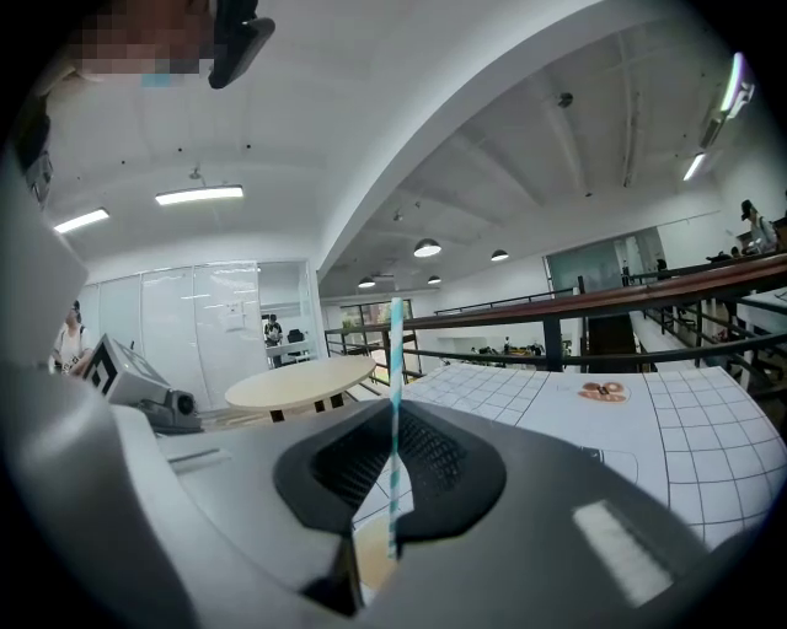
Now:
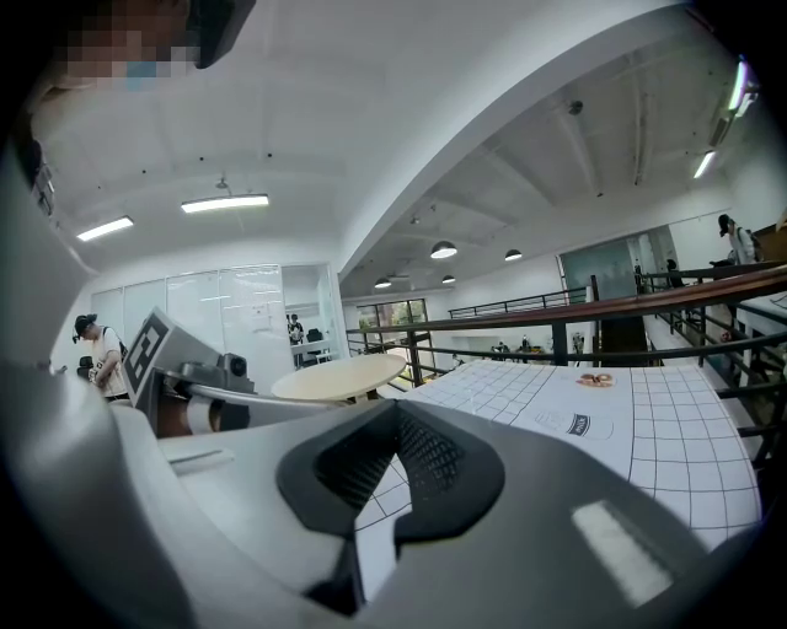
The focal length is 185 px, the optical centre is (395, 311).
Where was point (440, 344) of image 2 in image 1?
[426, 346]
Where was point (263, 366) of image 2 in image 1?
[236, 369]
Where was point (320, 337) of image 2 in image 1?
[301, 338]
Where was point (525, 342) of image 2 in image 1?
[507, 345]
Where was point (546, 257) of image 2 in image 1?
[533, 258]
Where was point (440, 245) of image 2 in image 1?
[424, 242]
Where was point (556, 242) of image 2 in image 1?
[543, 243]
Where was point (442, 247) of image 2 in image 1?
[425, 244]
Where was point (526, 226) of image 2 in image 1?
[513, 226]
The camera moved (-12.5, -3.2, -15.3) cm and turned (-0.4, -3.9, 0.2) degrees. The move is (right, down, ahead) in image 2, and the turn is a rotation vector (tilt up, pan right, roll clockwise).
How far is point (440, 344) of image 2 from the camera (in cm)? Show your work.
Match in image 1: (426, 346)
Lens distortion: small
Without the rotation = (426, 346) rotated by (0.4, 3.9, -0.2) degrees = (439, 345)
Disparity in x = 439 - 440 = -1 px, too small to triangulate
Depth by eye ~ 825.0 cm
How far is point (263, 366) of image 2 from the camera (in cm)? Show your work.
Match in image 1: (236, 369)
Lens distortion: too large to triangulate
Depth by eye ~ 278.9 cm
